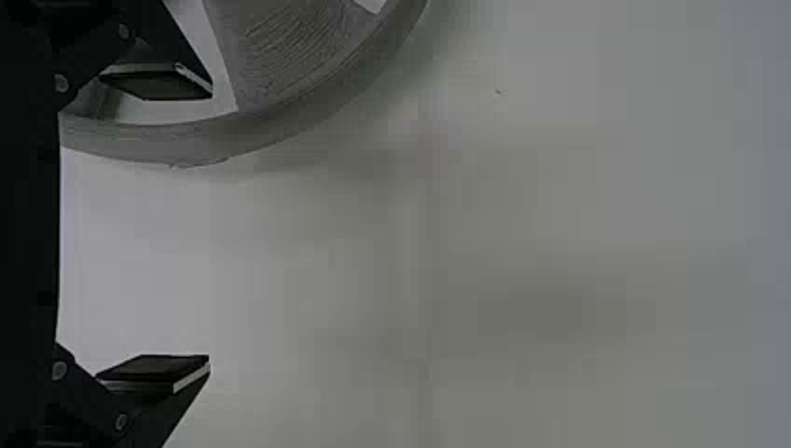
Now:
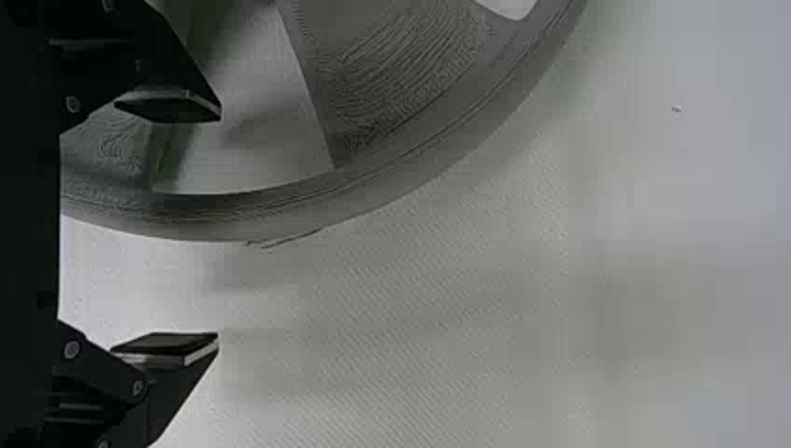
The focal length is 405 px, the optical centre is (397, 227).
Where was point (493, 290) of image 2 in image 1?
[353, 215]
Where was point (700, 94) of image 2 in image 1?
[513, 84]
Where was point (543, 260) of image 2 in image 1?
[391, 196]
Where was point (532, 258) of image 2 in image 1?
[383, 194]
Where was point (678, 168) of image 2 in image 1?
[493, 137]
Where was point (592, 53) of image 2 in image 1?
[440, 46]
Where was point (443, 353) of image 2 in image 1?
[313, 259]
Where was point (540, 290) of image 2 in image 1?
[387, 217]
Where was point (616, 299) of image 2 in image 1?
[441, 227]
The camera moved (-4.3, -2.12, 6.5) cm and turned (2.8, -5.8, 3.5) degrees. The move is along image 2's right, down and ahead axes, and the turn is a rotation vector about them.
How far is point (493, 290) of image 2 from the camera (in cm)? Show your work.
In image 1: (353, 215)
Lens distortion: small
With the camera's turn undone = (353, 215) rotated by (-2.8, 5.8, -3.5) degrees = (394, 236)
Disparity in x = 394 - 493 = -99 px
Pixels from centre = 394 - 397 = -3 px
Depth = (focal length * move right - pixels from centre * move ahead) / disparity = (405 * (-4.3) - (-3) * 6.5) / (-99) = (-1741.5 - (-19.5)) / (-99) = -1722 / (-99) = 17.4 cm
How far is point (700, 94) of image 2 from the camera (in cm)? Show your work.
In image 1: (513, 84)
Lens distortion: small
With the camera's turn undone = (513, 84) rotated by (-2.8, 5.8, -3.5) degrees = (548, 93)
Disparity in x = 548 - 700 = -152 px
Pixels from centre = 548 - 397 = 151 px
Depth = (focal length * move right - pixels from centre * move ahead) / disparity = (405 * (-4.3) - 151 * 6.5) / (-152) = (-1741.5 - 981.5) / (-152) = -2723 / (-152) = 17.9 cm
